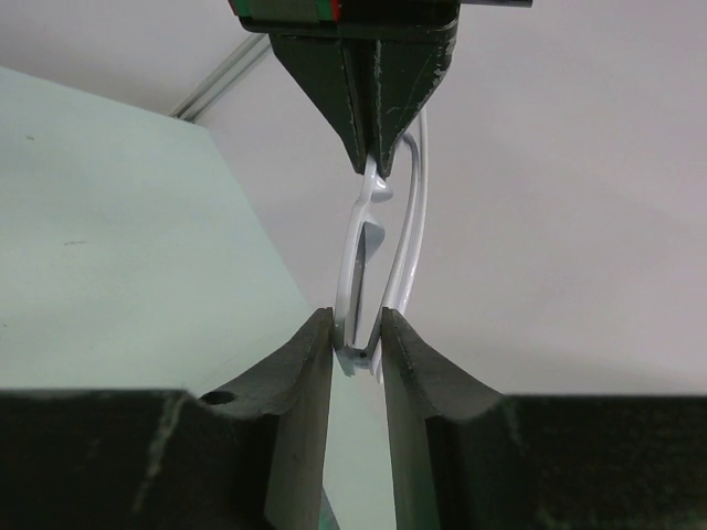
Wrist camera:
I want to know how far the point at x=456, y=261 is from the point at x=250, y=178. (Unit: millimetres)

Roughly 417 millimetres.

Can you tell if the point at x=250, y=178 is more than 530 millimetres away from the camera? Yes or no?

Yes.

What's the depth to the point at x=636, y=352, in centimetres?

Roughly 63.4 centimetres.

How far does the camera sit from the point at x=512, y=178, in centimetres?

Roughly 66.9 centimetres.

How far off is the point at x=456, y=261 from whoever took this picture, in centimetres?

Roughly 71.0 centimetres.

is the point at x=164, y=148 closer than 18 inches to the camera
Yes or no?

No.

